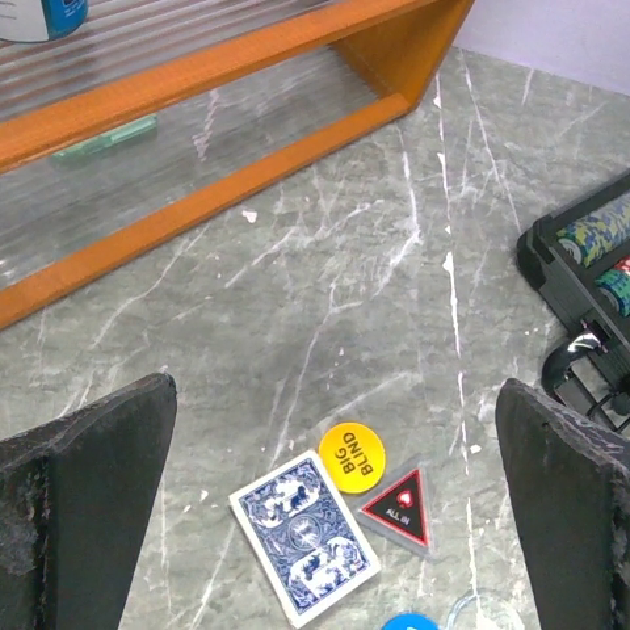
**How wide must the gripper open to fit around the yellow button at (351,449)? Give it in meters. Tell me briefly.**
Around 0.044 m, I'd say.

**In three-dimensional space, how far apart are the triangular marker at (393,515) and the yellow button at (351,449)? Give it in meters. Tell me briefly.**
Roughly 0.054 m in a straight line.

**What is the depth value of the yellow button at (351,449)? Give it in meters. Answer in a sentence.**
Its depth is about 0.407 m.

